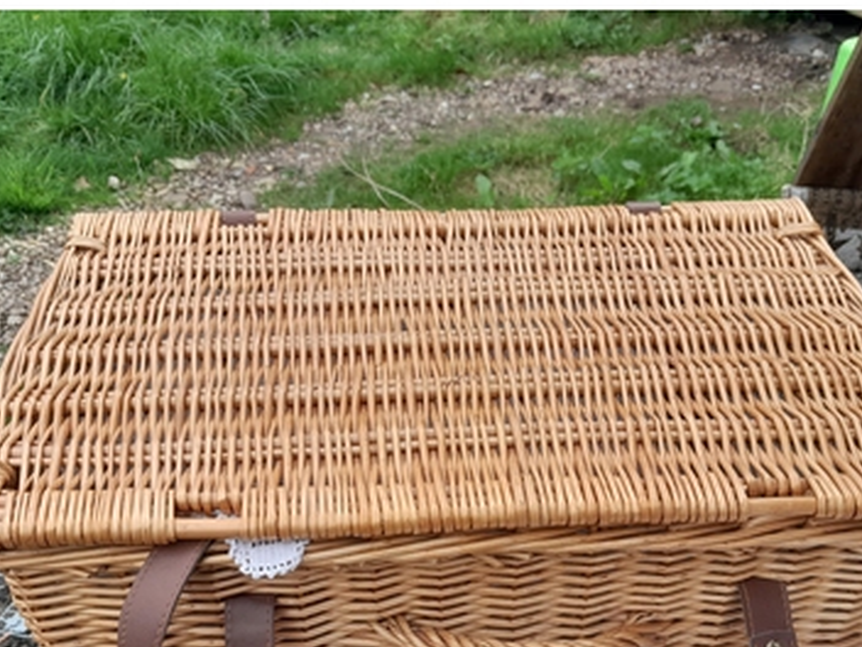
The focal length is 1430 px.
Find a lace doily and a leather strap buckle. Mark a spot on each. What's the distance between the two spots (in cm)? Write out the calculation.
Lace doily: pixel (268, 557), depth ≈ 72.0 cm
Leather strap buckle: pixel (772, 643), depth ≈ 78.1 cm
Difference in the image plane ≈ 27.3 cm
Depth difference = 78.1 - 72.0 = 6.1 cm
Distance = √(difference in the image plane² + depth difference²) = √(27.3² + 6.1²) = 28.0 cm
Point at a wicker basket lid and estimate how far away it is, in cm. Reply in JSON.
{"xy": [446, 383], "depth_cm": 77.9}
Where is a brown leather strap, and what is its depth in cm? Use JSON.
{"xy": [153, 606], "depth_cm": 71.0}
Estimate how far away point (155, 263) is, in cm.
85.6
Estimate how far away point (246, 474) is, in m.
0.732
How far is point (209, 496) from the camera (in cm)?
72.0
